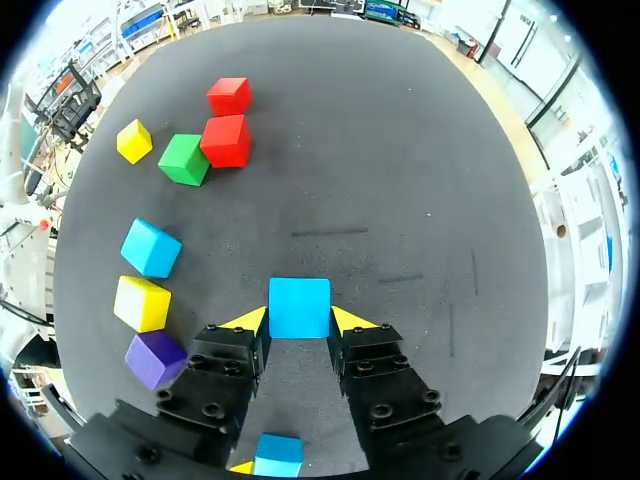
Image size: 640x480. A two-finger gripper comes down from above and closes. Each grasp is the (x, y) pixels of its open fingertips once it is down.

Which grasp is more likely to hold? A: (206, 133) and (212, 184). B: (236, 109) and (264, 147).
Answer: A

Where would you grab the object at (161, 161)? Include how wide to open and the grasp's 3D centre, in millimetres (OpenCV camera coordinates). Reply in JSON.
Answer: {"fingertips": [[203, 129], [217, 188]], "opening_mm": 71, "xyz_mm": [-80, -64, 152]}

